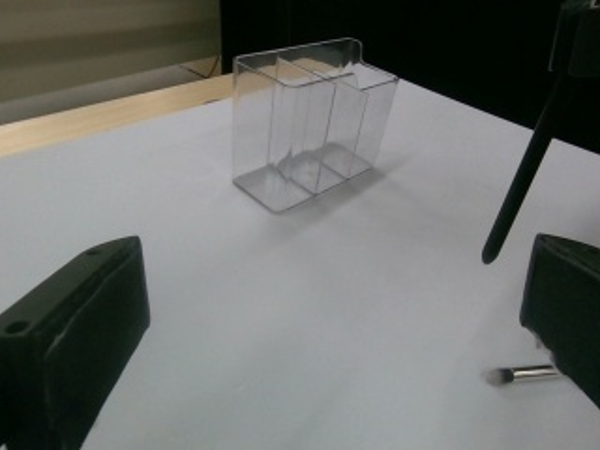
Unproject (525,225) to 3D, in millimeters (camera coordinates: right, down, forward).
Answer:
(188, 1, 341)

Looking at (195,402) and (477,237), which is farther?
(477,237)

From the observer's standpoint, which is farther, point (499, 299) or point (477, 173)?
point (477, 173)

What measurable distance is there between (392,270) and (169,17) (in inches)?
61.82

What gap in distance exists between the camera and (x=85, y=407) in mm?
65

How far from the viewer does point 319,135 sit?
0.290 metres

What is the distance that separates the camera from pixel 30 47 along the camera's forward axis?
4.032 feet

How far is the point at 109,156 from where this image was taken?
340mm

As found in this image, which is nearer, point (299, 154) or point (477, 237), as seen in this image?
point (299, 154)

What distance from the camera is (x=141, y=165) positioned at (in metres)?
0.335

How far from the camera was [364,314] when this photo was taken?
0.247m

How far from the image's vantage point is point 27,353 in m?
0.054

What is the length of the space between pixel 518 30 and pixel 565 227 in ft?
1.775

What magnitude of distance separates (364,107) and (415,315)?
15.9 cm

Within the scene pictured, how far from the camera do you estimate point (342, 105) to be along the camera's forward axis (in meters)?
0.290

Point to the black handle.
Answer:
[516, 188]

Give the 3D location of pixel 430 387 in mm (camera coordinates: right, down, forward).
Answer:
(69, 86, 215)

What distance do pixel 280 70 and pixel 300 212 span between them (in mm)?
108
